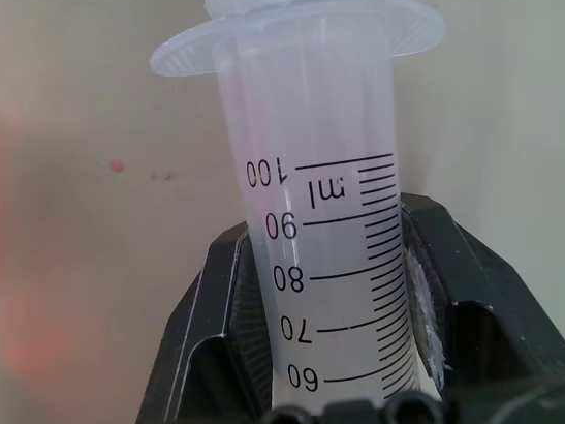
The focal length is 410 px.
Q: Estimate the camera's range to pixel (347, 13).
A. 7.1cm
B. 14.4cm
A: A. 7.1cm
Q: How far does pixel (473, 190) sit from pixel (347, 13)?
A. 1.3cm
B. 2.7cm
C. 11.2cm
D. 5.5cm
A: D. 5.5cm
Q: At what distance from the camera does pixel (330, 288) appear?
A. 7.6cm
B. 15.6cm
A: A. 7.6cm
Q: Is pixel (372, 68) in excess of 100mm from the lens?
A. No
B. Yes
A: A. No
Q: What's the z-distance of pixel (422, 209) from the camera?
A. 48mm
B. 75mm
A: B. 75mm
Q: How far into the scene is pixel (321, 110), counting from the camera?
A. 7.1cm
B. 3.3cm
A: A. 7.1cm
